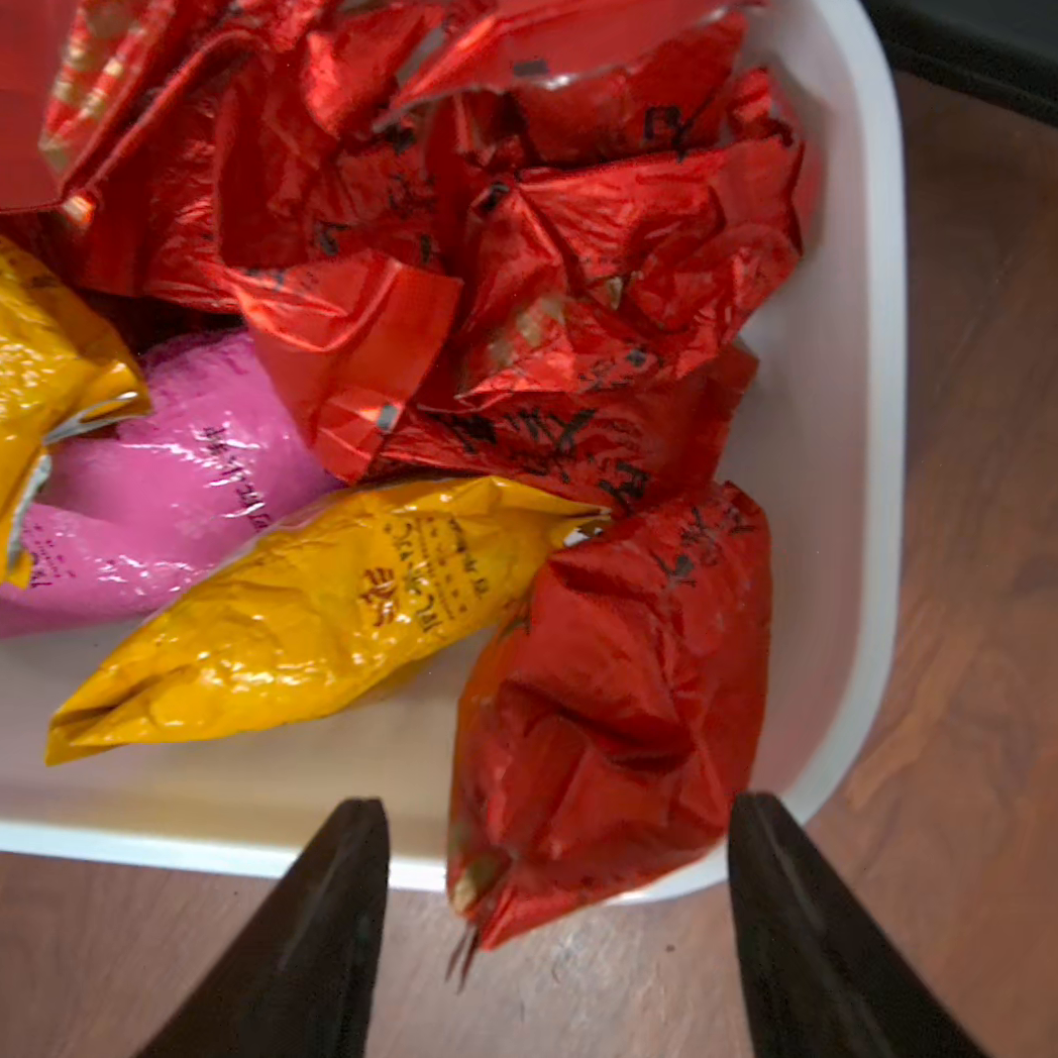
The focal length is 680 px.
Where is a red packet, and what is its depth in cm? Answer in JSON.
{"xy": [618, 449], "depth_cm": 13.2}
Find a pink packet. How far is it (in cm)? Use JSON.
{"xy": [161, 496], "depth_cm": 15.1}
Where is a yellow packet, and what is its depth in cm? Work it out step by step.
Position in the image: (355, 593)
Edge pixels: (48, 758), (543, 492)
Span in pixels = sqrt((543 - 48)**2 + (758 - 492)**2) = 562 px
Physical span ~ 11.2 cm
Depth = focal length * physical span / span in pixels = 680 * 11.2 / 562 = 13.6 cm
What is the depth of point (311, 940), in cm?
6.9
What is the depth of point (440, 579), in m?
0.136
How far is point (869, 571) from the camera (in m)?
0.113
